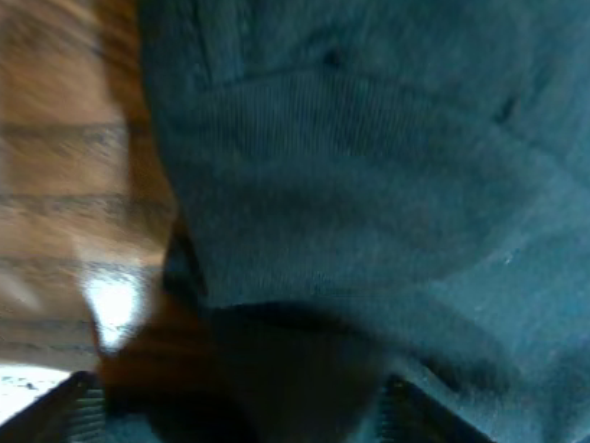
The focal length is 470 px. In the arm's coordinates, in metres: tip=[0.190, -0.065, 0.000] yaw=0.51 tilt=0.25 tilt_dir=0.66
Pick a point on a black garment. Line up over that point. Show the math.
Black garment: pixel (432, 127)
Spot straight below the gripper: (234, 377)
Error right in the picture: about 0.034 m
Error up in the picture: about 0.053 m
Picture right, in the arm's axes = (cos(yaw), sin(yaw)) = (cos(0.51), sin(0.51)) = (0.873, 0.488)
Picture up, in the arm's axes = (-sin(yaw), cos(yaw)) = (-0.488, 0.873)
Move = error right * picture right + error up * picture up = 0.034 * (0.873, 0.488) + 0.053 * (-0.488, 0.873) = (0.004, 0.063) m
Goal = tip + move = (0.190, -0.065) + (0.004, 0.063) = (0.194, -0.002) m
Distance to move = sqrt(0.004^2 + 0.063^2) = 0.063 m
Lined up to begin with (within 0.02 m)? 0.063 >= 0.02, so no
